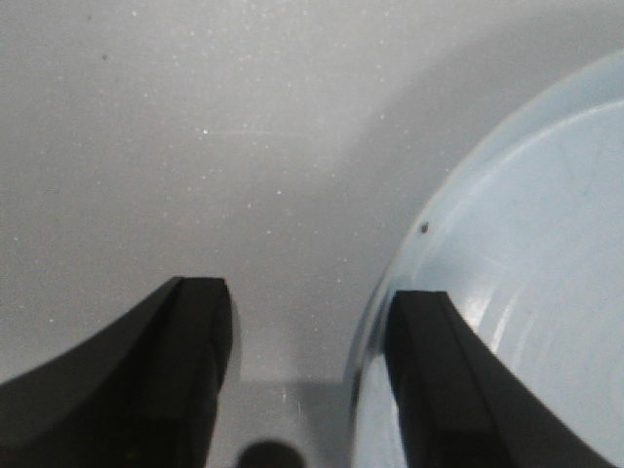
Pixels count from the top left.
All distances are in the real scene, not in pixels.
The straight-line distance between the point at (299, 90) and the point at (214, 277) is 51mm.
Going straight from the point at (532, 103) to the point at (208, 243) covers 90mm.
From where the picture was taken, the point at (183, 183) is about 118mm away.
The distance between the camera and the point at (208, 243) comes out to 120mm.
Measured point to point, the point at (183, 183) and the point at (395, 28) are 65mm apart.
